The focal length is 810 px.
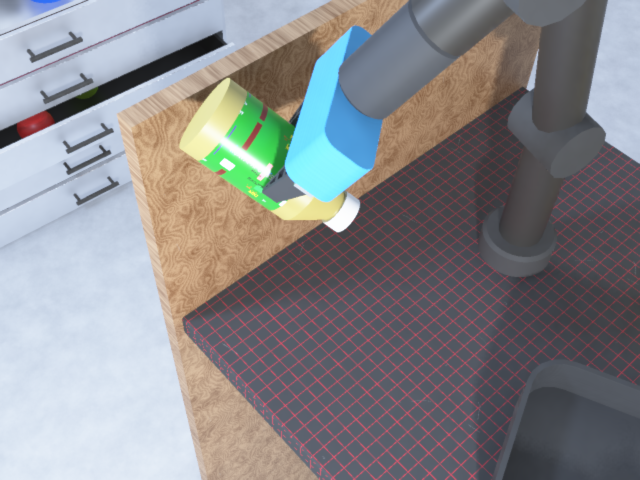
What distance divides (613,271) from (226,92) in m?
0.53

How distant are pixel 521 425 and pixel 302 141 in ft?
1.32

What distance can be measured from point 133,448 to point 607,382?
112.3 cm

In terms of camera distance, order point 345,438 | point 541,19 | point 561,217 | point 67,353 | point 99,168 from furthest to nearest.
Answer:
point 99,168 → point 67,353 → point 561,217 → point 345,438 → point 541,19

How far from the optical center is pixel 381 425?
30.36 inches

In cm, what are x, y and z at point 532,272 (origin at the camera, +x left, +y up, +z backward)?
(-22.9, -3.5, -87.4)

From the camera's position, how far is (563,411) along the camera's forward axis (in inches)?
30.75

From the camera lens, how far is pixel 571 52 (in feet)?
2.12

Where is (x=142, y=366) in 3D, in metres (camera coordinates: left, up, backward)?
(0.382, -0.272, -1.747)

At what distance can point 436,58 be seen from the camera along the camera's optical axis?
48.9 cm

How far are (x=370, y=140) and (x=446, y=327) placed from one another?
36.7 cm

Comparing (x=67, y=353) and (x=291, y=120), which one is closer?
(x=291, y=120)

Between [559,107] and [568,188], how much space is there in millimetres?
283

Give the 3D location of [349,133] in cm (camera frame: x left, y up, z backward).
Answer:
(-1.9, 6.7, -51.2)

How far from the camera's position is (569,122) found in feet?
2.35

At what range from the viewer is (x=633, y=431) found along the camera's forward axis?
0.77 metres

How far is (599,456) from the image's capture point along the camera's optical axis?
0.75m

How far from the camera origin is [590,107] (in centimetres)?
228.8

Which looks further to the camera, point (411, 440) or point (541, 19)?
point (411, 440)

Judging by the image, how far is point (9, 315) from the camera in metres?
1.82

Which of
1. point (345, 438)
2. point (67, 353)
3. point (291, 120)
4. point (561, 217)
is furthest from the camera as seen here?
point (67, 353)

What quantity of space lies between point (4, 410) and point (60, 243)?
0.44 metres
